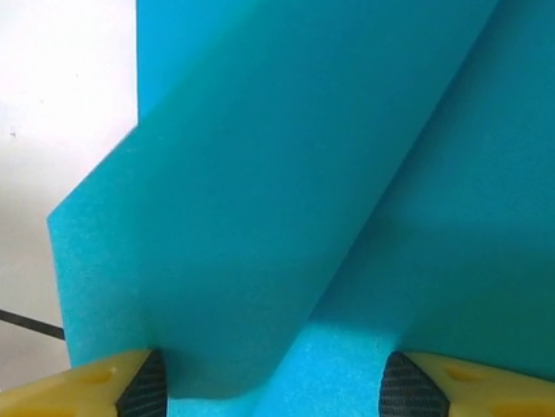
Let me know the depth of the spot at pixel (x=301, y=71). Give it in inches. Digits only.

3.0

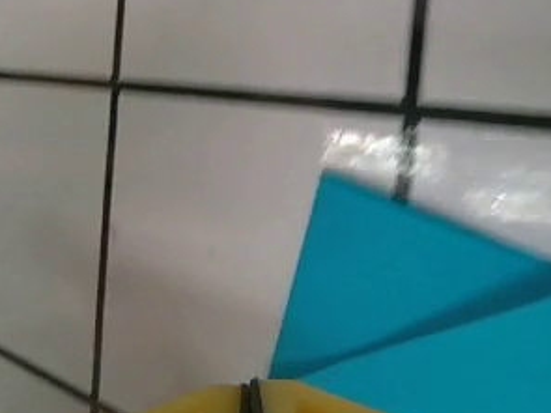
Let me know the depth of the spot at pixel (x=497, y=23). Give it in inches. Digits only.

5.8

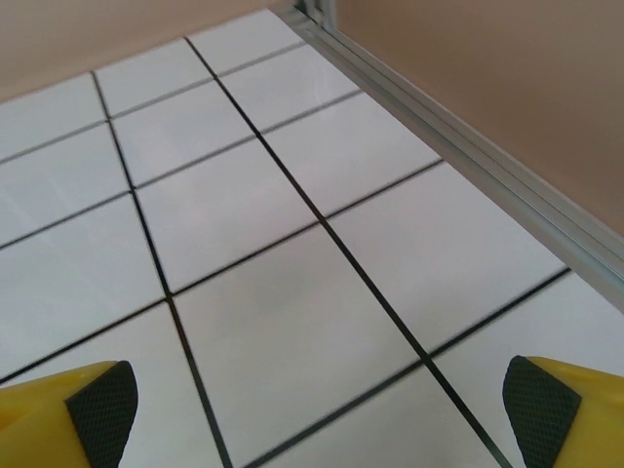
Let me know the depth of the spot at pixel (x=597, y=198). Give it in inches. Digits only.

8.7

